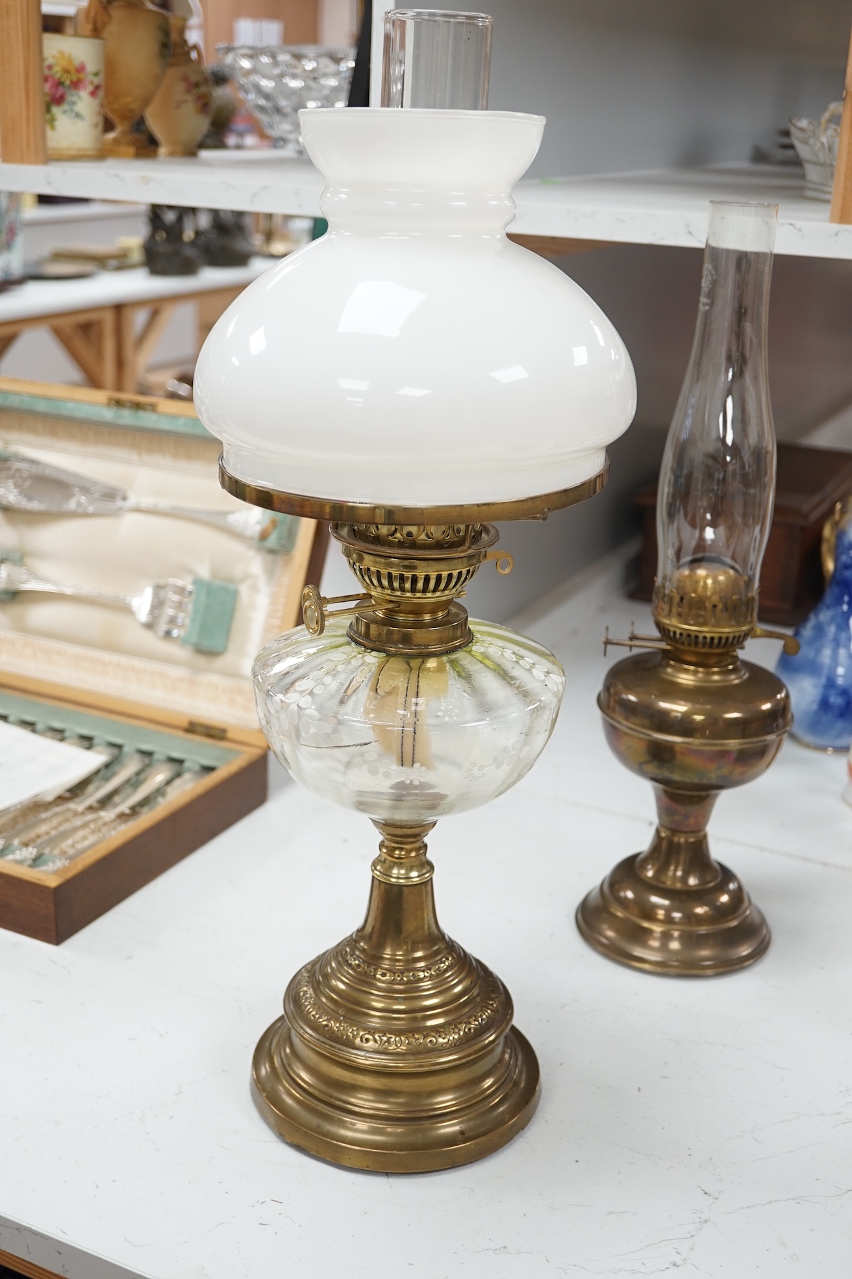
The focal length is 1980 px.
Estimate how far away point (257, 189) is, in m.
1.349
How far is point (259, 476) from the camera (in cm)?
88.4
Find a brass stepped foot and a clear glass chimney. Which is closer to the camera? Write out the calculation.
Brass stepped foot: pixel (396, 1038), depth ~ 99.3 cm
Clear glass chimney: pixel (719, 435), depth ~ 115.3 cm
Depths: 99.3 < 115.3
Closer to the camera: brass stepped foot
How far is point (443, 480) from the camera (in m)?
0.856
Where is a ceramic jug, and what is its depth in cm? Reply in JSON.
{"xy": [182, 97], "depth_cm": 160.5}
